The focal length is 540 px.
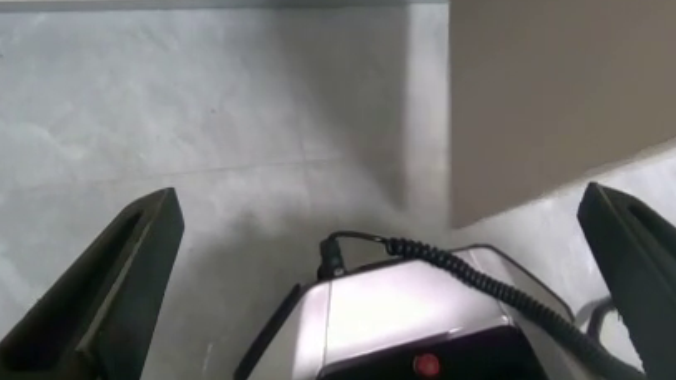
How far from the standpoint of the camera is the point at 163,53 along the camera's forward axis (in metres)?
0.88

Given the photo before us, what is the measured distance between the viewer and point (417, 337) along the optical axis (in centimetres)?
62.5

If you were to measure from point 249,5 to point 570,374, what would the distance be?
0.73m

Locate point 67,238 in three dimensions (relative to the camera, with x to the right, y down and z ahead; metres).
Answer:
(-0.396, 0.071, 0.790)

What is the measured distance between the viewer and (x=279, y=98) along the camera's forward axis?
924 millimetres

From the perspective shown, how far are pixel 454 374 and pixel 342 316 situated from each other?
153mm

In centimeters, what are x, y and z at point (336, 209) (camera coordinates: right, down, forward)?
(-0.3, 3.5, 91.1)

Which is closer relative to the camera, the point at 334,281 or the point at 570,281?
the point at 334,281

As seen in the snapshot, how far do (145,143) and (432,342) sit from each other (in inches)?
20.89

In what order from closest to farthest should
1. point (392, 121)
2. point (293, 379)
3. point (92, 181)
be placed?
point (293, 379)
point (92, 181)
point (392, 121)

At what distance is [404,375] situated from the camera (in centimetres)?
60.8

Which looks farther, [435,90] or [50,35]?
[435,90]

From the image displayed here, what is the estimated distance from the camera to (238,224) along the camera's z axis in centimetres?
86.1

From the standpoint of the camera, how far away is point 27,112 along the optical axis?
81.1 cm

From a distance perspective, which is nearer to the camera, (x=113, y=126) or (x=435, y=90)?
(x=113, y=126)

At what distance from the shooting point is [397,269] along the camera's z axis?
0.62m

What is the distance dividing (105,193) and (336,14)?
19.60 inches

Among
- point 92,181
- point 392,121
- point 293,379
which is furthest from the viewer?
point 392,121

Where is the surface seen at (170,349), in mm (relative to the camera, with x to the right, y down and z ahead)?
(-250, 238, 793)

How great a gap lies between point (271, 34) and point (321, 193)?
28.5 cm

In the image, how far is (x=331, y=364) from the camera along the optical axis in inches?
23.23

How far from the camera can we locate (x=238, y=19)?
3.051 feet

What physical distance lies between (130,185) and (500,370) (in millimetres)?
591
